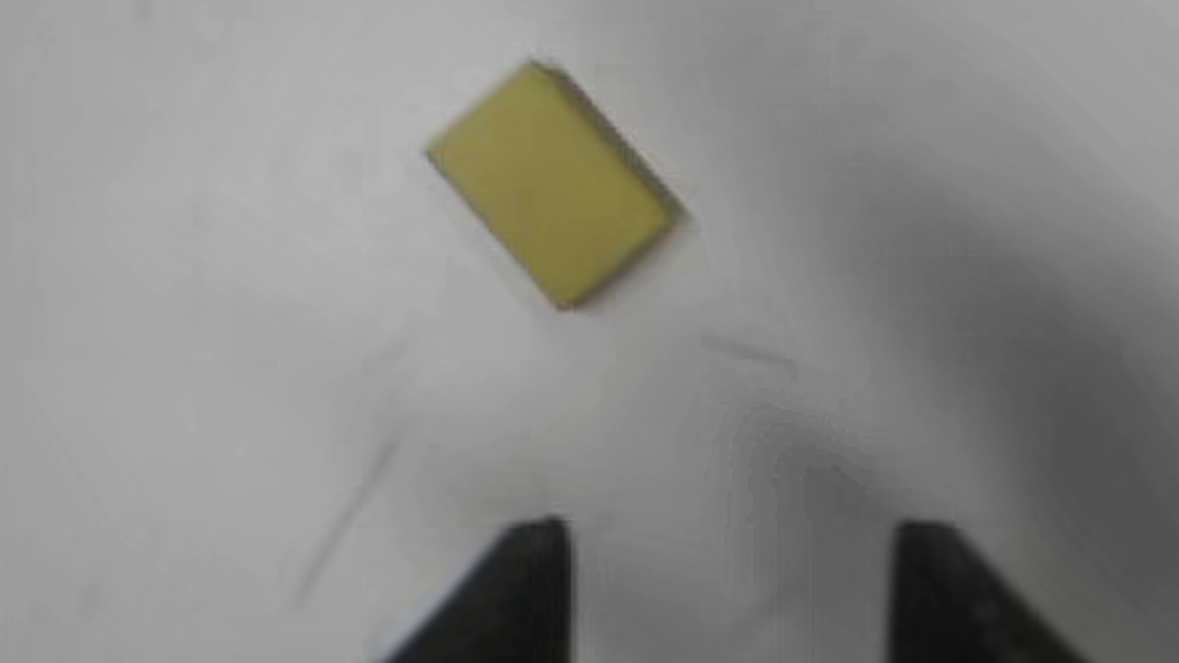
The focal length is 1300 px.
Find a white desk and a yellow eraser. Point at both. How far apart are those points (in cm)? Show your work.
White desk: at (1124, 1), depth ≈ 19.5 cm
Yellow eraser: at (556, 183), depth ≈ 18.5 cm
Offset across the image ≈ 8.8 cm
Depth offset = 19.5 − 18.5 = 1.0 cm
Total distance = √(offset across the image² + depth offset²) = √(8.8² + 1.0²) = 8.9 cm
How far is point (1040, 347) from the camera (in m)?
0.197
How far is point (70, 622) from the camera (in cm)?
19.9
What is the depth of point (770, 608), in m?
0.198
